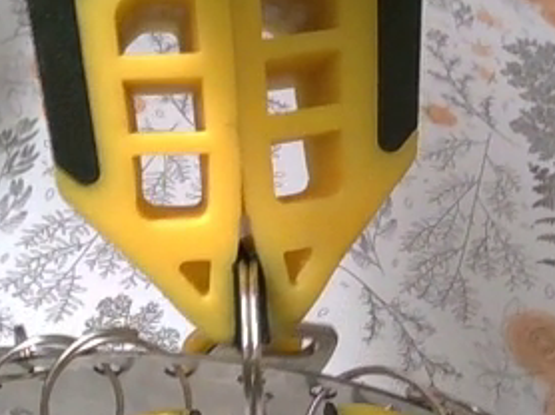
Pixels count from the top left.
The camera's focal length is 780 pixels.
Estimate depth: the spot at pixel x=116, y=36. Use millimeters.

around 99 mm

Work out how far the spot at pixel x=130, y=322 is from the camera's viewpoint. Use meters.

around 0.375 m

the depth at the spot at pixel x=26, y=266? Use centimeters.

around 38.7 cm

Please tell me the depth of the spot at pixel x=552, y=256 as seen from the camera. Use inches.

around 17.5 in

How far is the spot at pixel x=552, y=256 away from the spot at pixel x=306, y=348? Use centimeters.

around 35.2 cm

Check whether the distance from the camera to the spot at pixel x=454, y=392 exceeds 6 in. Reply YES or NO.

YES

